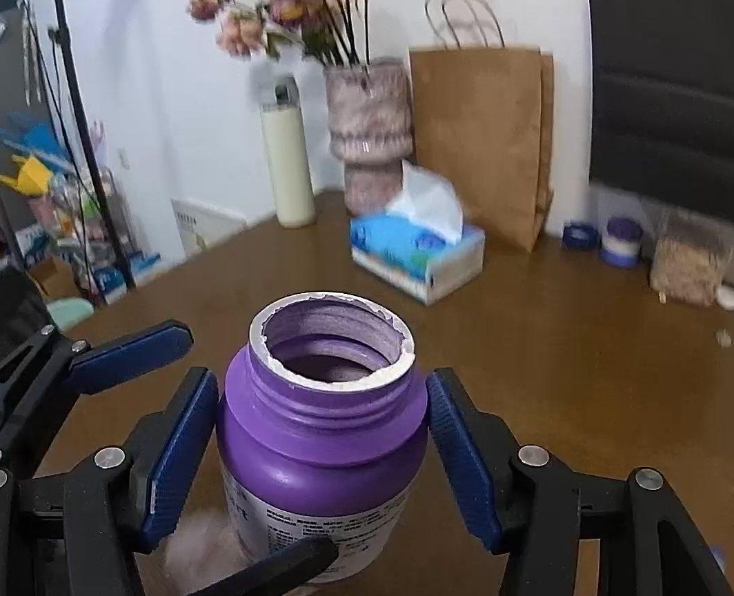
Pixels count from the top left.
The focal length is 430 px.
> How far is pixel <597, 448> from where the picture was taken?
About 286 mm.
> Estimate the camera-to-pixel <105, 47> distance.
About 1145 mm.
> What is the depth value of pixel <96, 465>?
About 70 mm.
